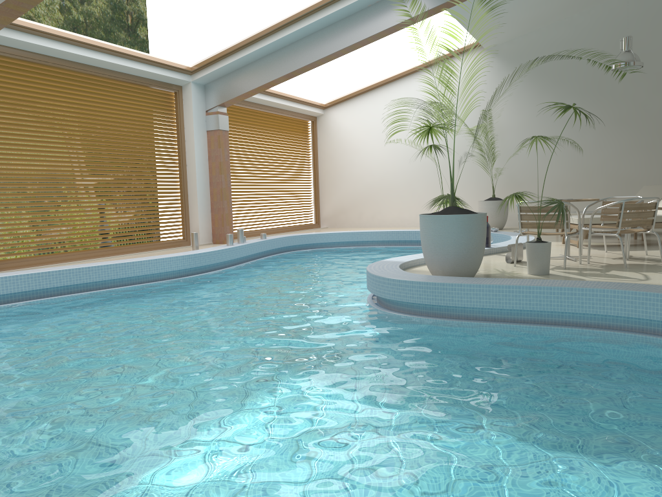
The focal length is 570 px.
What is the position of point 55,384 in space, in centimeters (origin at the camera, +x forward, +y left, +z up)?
(358, 172, -85)

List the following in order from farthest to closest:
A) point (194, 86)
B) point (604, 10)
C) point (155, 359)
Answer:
point (604, 10) > point (194, 86) > point (155, 359)

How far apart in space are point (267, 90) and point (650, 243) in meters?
8.21

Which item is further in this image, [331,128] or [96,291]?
[331,128]

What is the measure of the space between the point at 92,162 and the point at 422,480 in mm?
8503

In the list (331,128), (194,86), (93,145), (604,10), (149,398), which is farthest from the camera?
(331,128)

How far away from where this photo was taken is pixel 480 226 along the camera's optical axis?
5.48 m

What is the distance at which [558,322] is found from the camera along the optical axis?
4704 mm

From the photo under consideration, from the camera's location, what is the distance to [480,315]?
16.3 ft

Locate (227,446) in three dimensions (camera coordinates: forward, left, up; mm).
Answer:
(2596, 470, -897)

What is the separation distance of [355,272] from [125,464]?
601 cm

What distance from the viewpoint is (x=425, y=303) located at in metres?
5.10

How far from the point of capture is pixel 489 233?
311 inches

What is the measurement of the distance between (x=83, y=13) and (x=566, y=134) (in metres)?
15.8

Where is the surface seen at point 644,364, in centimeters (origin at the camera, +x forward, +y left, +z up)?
(360, -197, -73)

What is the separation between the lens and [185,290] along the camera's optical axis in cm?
720

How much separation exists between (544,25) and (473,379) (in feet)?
37.9

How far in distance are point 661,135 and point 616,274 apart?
7980 millimetres

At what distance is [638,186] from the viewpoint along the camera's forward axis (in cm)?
1223

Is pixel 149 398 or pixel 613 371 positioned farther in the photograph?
pixel 613 371

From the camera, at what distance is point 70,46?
8.33 meters

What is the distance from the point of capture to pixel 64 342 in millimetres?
4670

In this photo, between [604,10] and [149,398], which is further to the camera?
[604,10]
